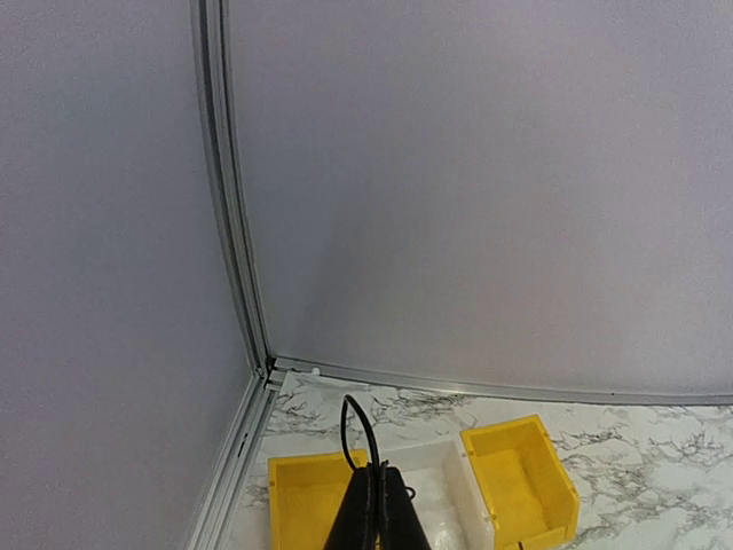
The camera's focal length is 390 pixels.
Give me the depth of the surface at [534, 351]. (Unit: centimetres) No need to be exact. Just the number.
56
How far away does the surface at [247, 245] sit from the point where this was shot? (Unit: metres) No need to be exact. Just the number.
0.51
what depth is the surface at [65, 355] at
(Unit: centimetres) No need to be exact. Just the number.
23
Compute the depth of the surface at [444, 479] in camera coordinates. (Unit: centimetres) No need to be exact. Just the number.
48
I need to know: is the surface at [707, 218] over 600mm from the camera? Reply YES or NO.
NO.
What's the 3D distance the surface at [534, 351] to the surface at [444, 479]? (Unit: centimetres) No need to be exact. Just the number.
24
